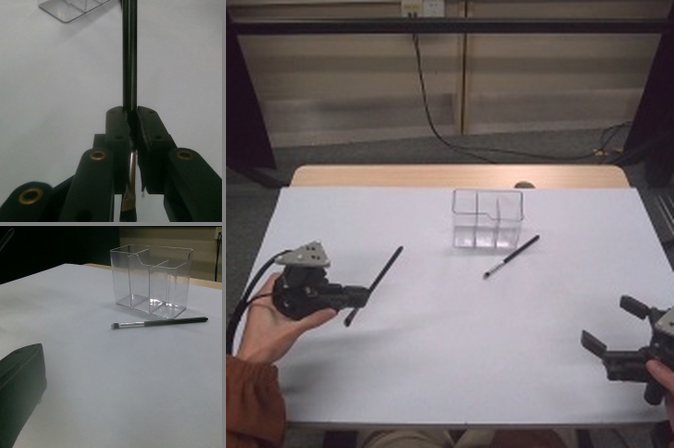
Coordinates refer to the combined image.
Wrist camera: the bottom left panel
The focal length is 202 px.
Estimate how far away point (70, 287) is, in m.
0.499
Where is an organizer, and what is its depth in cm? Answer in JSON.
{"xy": [151, 278], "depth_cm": 31.3}
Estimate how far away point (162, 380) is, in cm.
22.4
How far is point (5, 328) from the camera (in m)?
0.350
